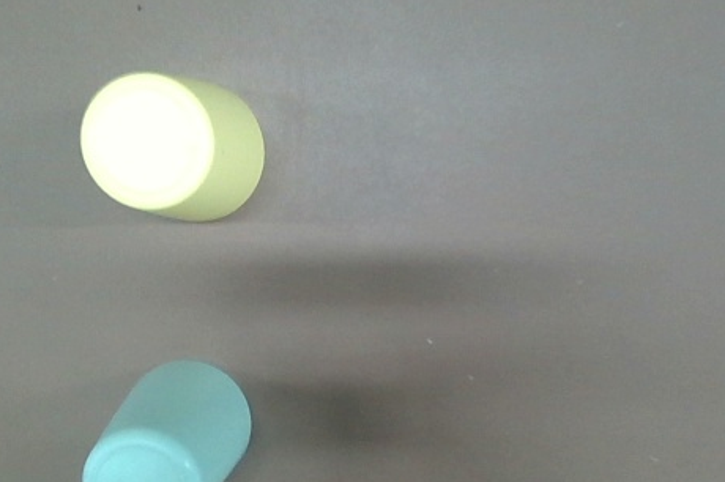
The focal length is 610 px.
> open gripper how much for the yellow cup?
5.7 centimeters
